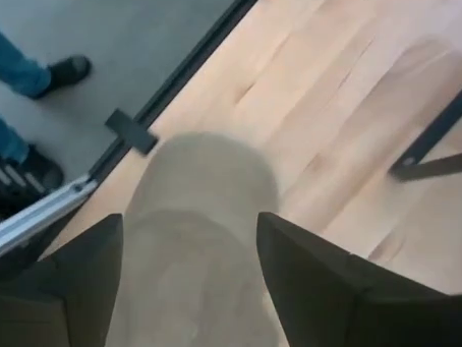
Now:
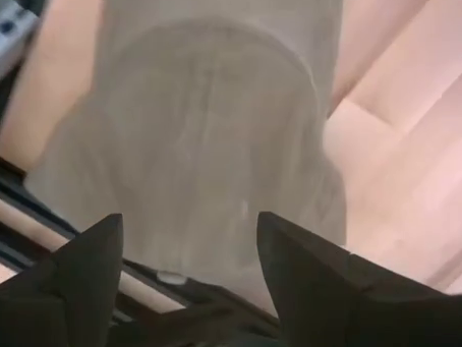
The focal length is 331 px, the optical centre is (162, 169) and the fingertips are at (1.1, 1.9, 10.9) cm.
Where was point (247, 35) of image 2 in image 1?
[212, 225]
